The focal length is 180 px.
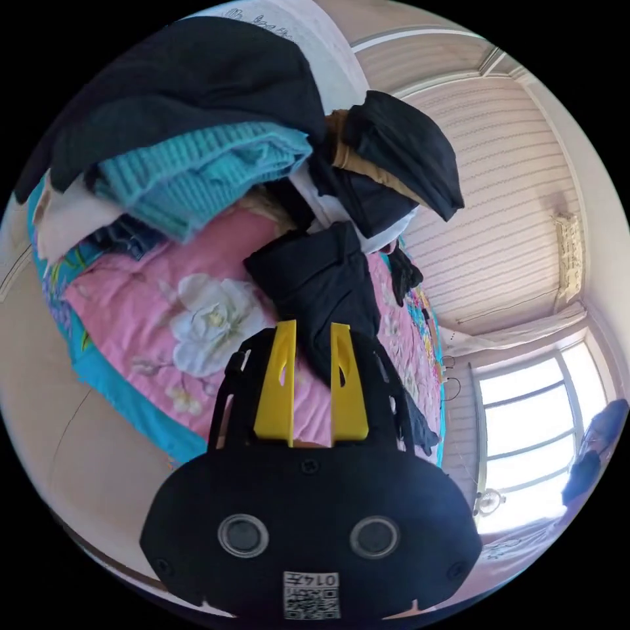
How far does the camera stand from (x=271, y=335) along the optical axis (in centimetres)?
10.5

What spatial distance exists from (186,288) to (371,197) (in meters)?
0.27

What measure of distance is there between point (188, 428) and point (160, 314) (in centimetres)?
11.4

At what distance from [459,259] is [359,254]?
1.79m

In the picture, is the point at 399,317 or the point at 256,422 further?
the point at 399,317

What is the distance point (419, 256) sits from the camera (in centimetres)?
156.5

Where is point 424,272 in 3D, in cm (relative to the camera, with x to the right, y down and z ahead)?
(108.8, -48.8, 163.7)

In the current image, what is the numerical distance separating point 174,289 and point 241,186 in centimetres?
11.8

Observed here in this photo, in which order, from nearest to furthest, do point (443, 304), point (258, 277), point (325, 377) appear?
point (258, 277) → point (325, 377) → point (443, 304)

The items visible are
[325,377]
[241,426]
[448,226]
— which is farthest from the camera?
[448,226]

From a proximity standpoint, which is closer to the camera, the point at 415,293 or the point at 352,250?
the point at 352,250

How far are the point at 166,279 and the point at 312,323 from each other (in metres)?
0.16

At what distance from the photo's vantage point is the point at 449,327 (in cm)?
184.6

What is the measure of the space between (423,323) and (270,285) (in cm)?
117.9

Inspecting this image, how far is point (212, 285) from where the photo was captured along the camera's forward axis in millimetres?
165

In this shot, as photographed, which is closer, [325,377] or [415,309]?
[325,377]

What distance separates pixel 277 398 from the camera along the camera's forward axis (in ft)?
0.24

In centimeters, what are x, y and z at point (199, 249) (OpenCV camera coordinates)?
(-12.3, -7.5, 16.1)

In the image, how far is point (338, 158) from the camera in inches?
7.28

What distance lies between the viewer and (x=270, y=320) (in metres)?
0.21

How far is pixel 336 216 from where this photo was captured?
9.71 inches

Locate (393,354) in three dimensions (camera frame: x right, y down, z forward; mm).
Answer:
(237, 103, 537)

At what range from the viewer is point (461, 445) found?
3.697 feet
